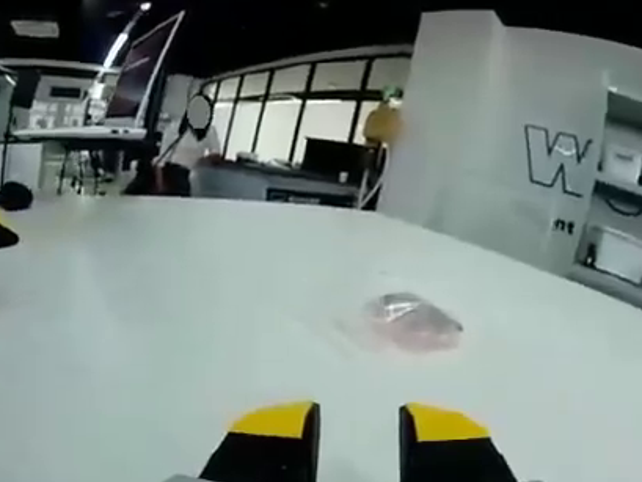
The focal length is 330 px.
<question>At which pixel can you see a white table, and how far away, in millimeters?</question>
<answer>(143, 333), 195 mm</answer>
